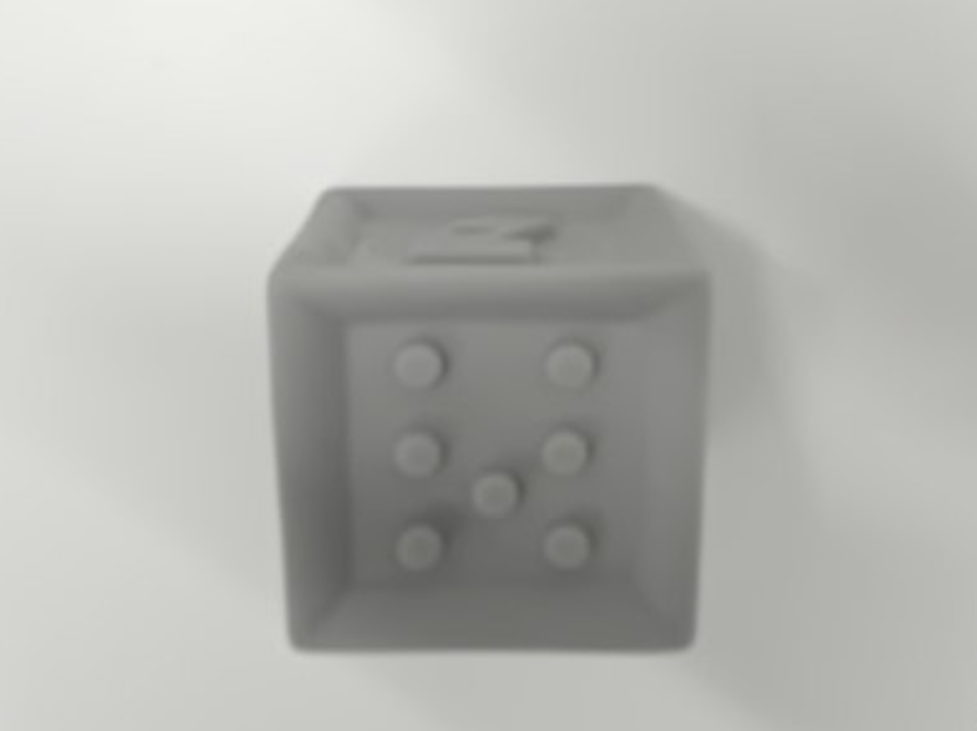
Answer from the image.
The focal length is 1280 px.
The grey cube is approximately 54 mm in width.
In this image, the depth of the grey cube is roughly 163 mm.
